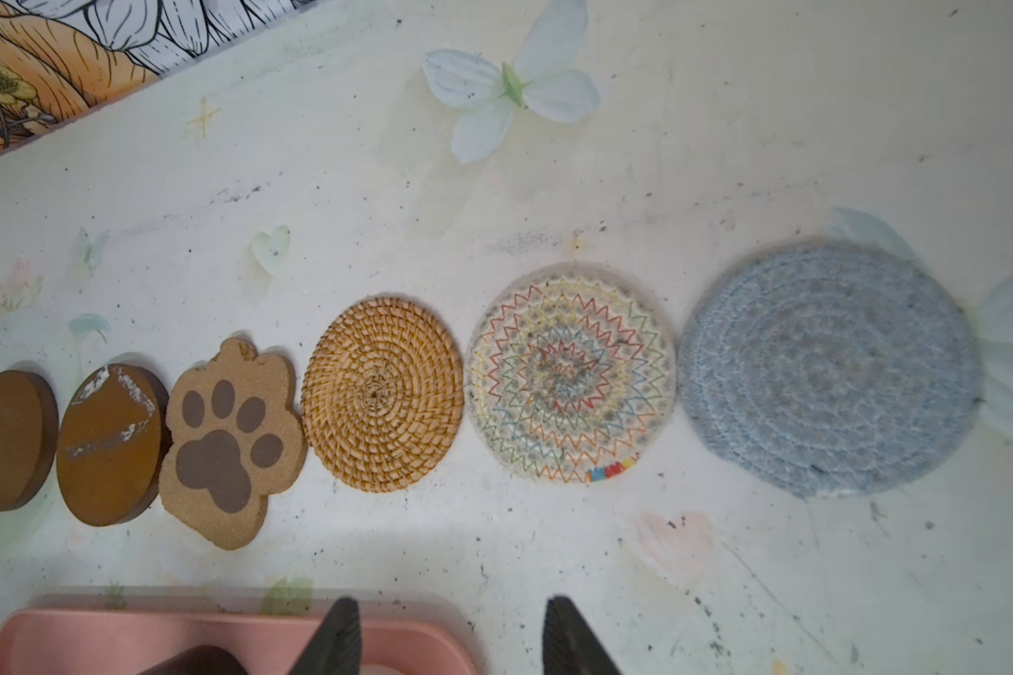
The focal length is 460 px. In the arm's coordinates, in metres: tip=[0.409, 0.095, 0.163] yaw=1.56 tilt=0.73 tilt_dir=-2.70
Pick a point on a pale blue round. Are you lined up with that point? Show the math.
Pale blue round: at (831, 371)
Where the gripper would land if lowered straight down: (553, 516)
Gap right in the picture ≈ 0.120 m
Gap up in the picture ≈ 0.062 m
Picture right, in the arm's axes = (cos(yaw), sin(yaw)) = (cos(1.56), sin(1.56)) = (0.011, 1.000)
Picture up, in the arm's axes = (-sin(yaw), cos(yaw)) = (-1.000, 0.011)
Move = gap right · picture right + gap up · picture up = 0.120 · (0.011, 1.000) + 0.062 · (-1.000, 0.011) = (-0.061, 0.121) m
Goal = tip + move = (0.409, 0.095) + (-0.061, 0.121) = (0.348, 0.216) m
Distance to move = √((-0.061)² + 0.121²) = 0.136 m
Lined up (within 0.02 m)? 0.136 ≥ 0.02, so no
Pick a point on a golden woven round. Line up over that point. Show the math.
Golden woven round: at (383, 382)
Where the gripper would land if lowered straight down: (553, 516)
Gap right in the picture ≈ -0.096 m
Gap up in the picture ≈ 0.067 m
Picture right, in the arm's axes = (cos(yaw), sin(yaw)) = (cos(1.56), sin(1.56)) = (0.011, 1.000)
Picture up, in the arm's axes = (-sin(yaw), cos(yaw)) = (-1.000, 0.011)
Move = gap right · picture right + gap up · picture up = -0.096 · (0.011, 1.000) + 0.067 · (-1.000, 0.011) = (-0.068, -0.095) m
Goal = tip + move = (0.409, 0.095) + (-0.068, -0.095) = (0.341, 0.000) m
Distance to move = √((-0.068)² + (-0.095)²) = 0.117 m
Lined up to begin with (within 0.02 m)? 0.117 ≥ 0.02, so no
